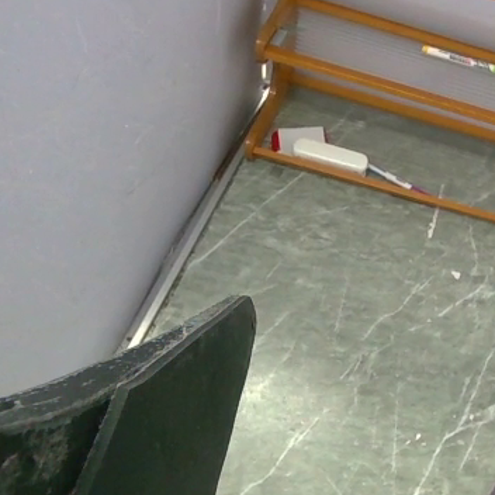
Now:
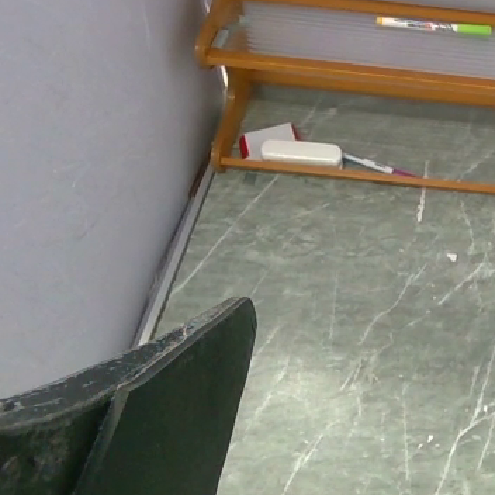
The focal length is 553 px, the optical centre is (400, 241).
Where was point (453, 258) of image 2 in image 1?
[457, 276]
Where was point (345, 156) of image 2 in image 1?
[369, 166]
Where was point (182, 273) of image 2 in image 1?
[201, 247]
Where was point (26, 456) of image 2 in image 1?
on the gripper
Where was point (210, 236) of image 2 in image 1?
[232, 218]
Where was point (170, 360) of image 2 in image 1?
on the gripper
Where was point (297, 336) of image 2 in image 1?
[304, 324]
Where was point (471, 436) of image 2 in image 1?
[456, 440]
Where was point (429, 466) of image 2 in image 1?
[414, 462]
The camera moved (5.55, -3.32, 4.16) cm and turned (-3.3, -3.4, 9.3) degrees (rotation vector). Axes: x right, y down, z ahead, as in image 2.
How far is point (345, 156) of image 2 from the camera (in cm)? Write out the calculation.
Match in image 1: (369, 166)
Lens distortion: small
Corrected for the turn = (369, 166) rotated by (3.3, 3.4, -9.3) degrees = (387, 137)
Shift in x = 387 − 345 = 42 px
Pixels from centre = 387 − 400 = -13 px
Depth = (focal length × move right − pixels from centre × move ahead) ÷ shift = (553 × 5.55 − (-13) × 4.16) ÷ 42 = (3069.15 − (-54.08)) ÷ 42 = 3123.23 ÷ 42 = 74.4 cm
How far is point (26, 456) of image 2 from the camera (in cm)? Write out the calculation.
Match in image 1: it moves with the camera, so can't triangulate
Depth by eye ≈ 6.2 cm
